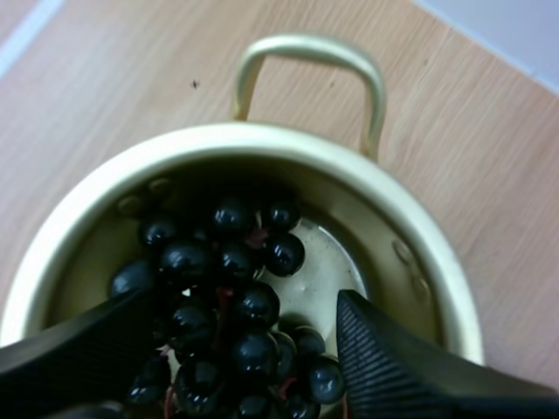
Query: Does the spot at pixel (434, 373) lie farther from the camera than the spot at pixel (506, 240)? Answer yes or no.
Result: No.
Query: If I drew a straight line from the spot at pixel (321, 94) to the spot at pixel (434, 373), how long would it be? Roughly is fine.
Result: Around 163 millimeters, point to point.
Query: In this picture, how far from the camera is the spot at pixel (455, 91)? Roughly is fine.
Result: 190 millimeters.
